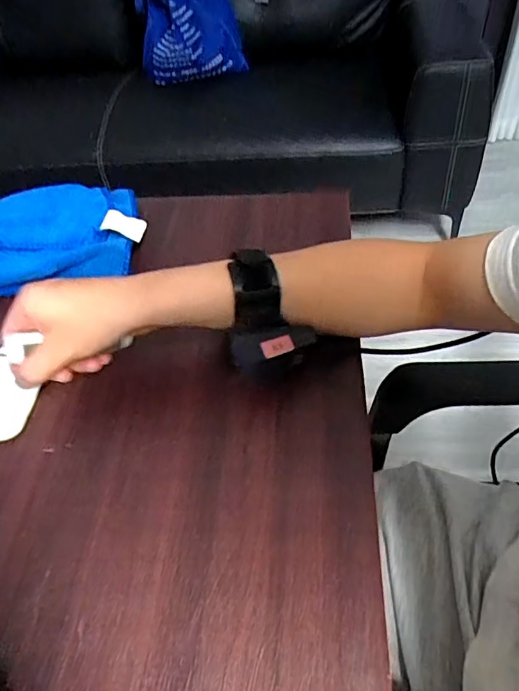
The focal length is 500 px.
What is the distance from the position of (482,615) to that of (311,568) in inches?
9.02

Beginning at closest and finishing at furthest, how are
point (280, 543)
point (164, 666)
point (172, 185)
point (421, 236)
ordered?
point (164, 666), point (280, 543), point (172, 185), point (421, 236)

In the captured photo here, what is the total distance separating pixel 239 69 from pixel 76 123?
22.47 inches

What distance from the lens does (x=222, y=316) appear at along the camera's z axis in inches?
14.74

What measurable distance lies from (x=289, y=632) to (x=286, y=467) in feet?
0.322

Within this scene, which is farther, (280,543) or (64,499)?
(64,499)

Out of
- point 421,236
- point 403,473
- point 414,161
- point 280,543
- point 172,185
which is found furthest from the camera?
point 421,236

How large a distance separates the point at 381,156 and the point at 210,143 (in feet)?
1.487

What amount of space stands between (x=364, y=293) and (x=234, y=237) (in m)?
0.249

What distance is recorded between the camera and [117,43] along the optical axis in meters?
1.436

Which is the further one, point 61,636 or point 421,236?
point 421,236

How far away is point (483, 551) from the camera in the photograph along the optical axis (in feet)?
1.556

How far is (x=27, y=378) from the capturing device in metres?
0.359

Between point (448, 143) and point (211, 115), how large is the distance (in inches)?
26.91

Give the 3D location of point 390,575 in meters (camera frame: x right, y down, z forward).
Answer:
(0.130, 0.224, 0.495)

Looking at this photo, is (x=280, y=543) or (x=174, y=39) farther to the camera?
(x=174, y=39)

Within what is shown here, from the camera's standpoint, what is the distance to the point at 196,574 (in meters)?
0.317

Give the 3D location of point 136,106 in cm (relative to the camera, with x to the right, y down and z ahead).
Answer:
(-32.9, -64.7, 134.6)

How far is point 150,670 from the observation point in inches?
11.42

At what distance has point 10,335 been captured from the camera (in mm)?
370

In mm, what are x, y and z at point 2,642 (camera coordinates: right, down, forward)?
(-149, 172, 311)

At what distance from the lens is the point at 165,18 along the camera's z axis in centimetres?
129.7

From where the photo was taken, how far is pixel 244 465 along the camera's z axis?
14.03 inches
